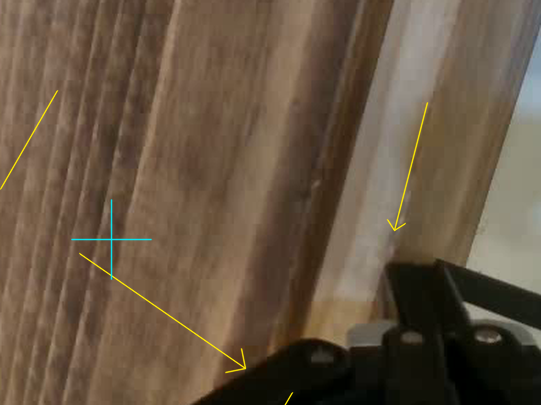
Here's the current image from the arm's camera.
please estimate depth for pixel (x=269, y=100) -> Roughly 19.2 cm.
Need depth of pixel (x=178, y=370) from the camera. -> Roughly 21.2 cm.
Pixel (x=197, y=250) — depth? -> Approximately 20.6 cm.
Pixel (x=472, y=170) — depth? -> It's about 25.5 cm away.
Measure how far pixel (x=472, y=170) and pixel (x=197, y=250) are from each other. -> ~9.6 cm
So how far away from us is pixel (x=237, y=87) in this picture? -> Around 19.6 cm.
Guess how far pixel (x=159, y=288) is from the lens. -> Roughly 21.2 cm from the viewpoint.
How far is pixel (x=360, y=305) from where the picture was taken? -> Roughly 20.9 cm.
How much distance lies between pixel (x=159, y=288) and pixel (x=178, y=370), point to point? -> About 2.1 cm.
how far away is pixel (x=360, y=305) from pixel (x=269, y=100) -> ~5.7 cm
